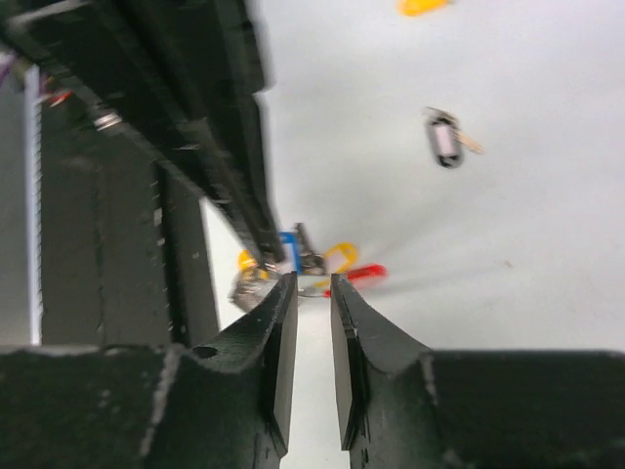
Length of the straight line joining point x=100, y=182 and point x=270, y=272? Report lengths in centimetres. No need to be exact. About 27 centimeters.
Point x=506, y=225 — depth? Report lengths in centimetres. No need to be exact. Maybe 32 centimeters.
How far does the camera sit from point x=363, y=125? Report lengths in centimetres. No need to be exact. It's about 35 centimeters away.
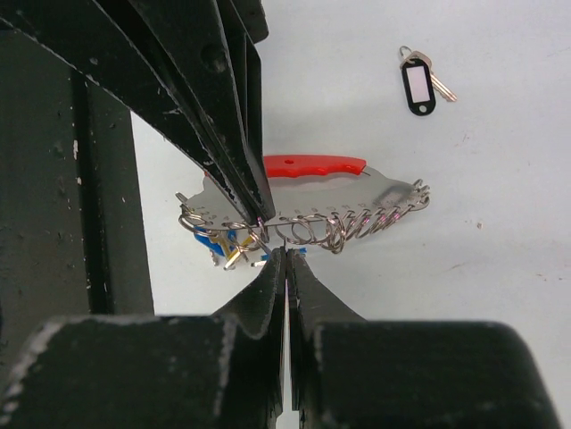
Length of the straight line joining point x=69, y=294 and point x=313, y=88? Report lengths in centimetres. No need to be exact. About 24 centimeters.
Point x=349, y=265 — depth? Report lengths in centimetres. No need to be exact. Maybe 26 centimeters.
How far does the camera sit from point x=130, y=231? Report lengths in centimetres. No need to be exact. It's about 26 centimeters away.
